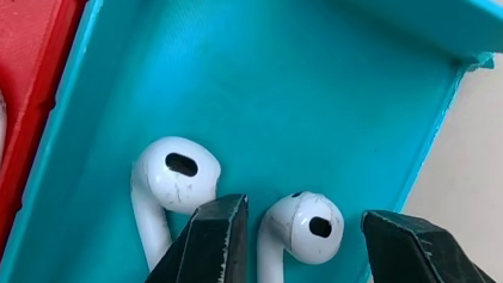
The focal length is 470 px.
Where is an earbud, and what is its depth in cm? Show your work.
Location: (302, 223)
Edge pixels: (258, 280), (330, 200)
Size in pixels = sqrt((330 - 258)^2 + (280 - 200)^2) = 108 px
Real size ≈ 2.4 cm
Distance from the camera = focal length * real size / size in pixels = 470 * 2.4 / 108 = 10.4 cm
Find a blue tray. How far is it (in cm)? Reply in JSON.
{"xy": [269, 35], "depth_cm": 10.1}
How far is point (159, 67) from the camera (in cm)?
9.6
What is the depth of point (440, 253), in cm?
7.4
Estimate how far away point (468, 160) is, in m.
0.115
